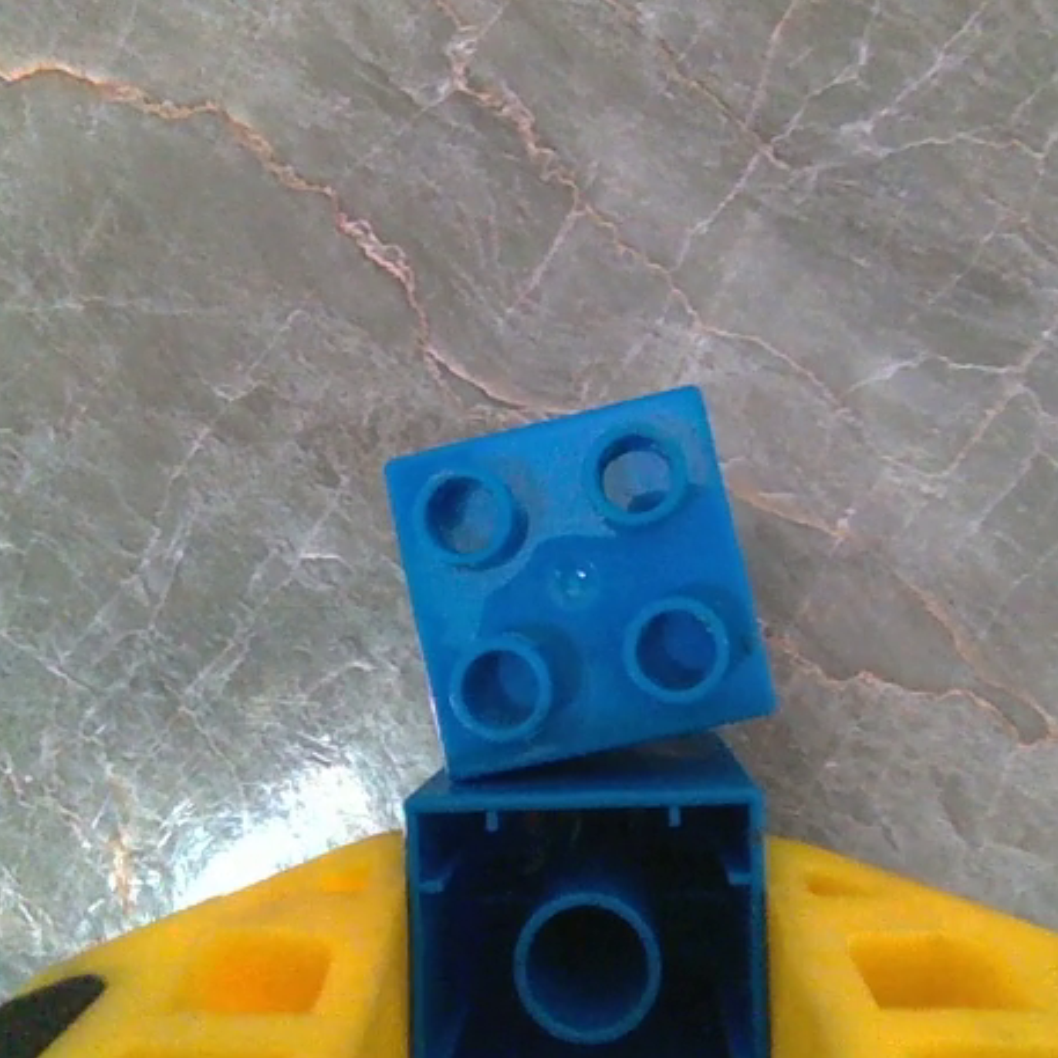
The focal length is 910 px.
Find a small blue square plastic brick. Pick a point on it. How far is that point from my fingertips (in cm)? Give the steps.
Where the fingertips would meet: pixel (598, 881), depth ≈ 9.3 cm
Small blue square plastic brick: pixel (572, 561), depth ≈ 8.4 cm
Forward = object depth - fingertip depth = 8.4 - 9.3 = -0.9 cm
Right of the fingertips ≈ -0.2 cm
Down from the fingertips ≈ -3.3 cm
Distance = √(forward² + right² + down²) = √((-0.9)² + (-0.2)² + (-3.3)²) = 3.4 cm
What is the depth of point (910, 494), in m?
0.120
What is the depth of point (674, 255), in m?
0.125
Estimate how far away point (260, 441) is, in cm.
12.9
